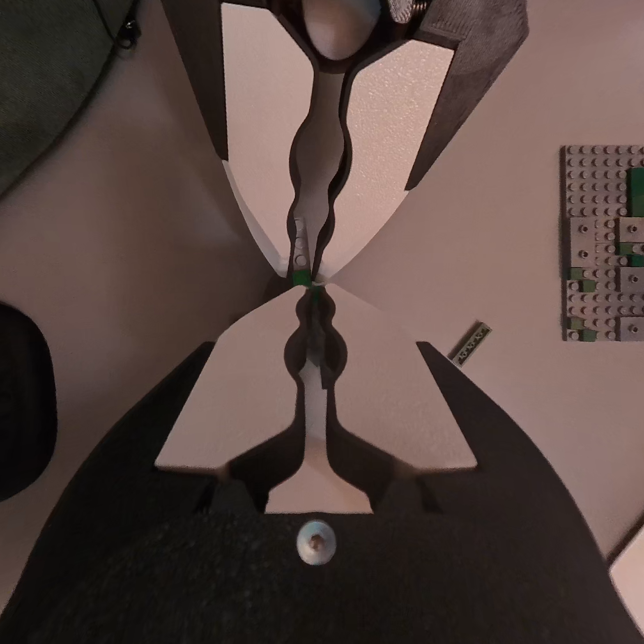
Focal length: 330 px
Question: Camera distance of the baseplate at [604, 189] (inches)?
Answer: 8.5 inches

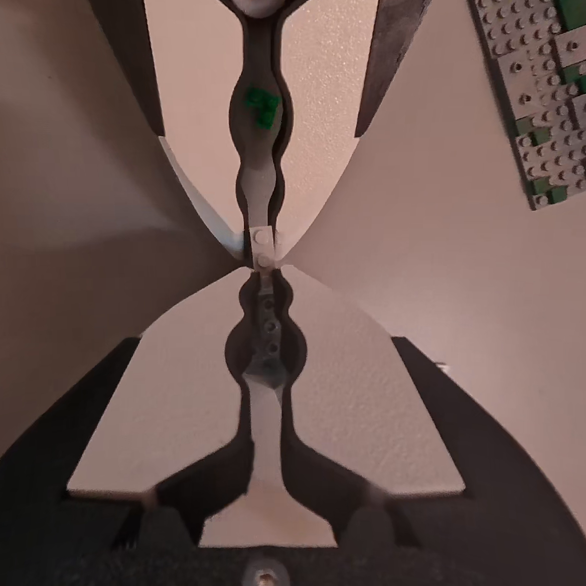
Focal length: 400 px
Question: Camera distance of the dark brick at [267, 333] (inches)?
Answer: 6.0 inches

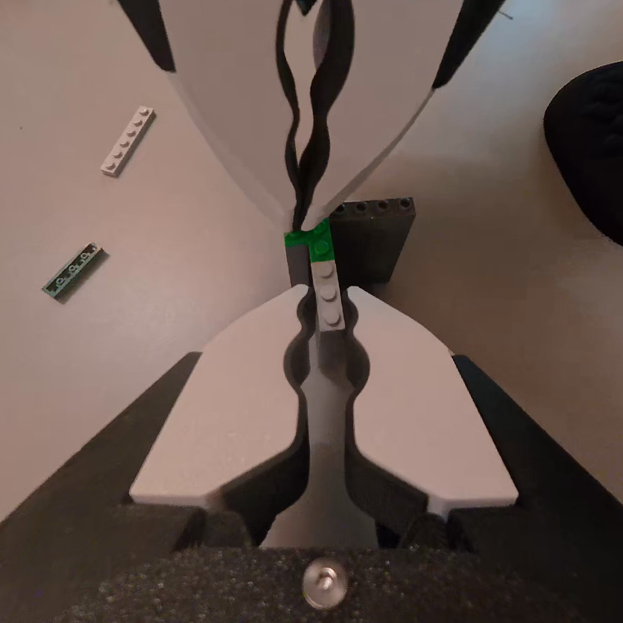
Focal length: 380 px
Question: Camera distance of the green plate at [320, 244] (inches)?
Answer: 5.1 inches

